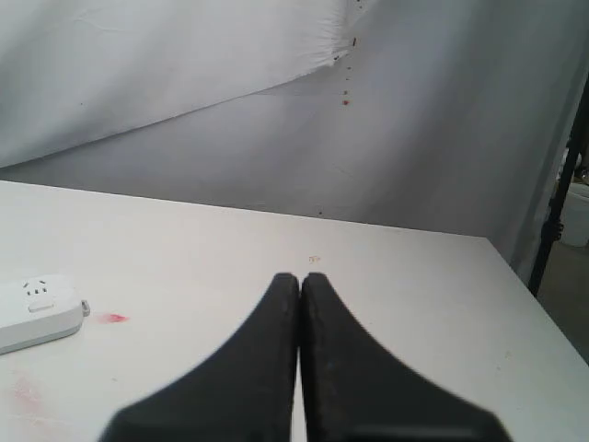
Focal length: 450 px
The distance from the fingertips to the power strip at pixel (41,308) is 36 centimetres.
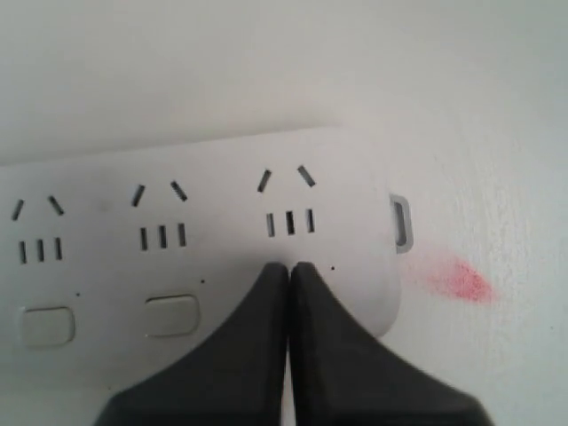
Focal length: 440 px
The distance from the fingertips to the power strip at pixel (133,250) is 6 centimetres.
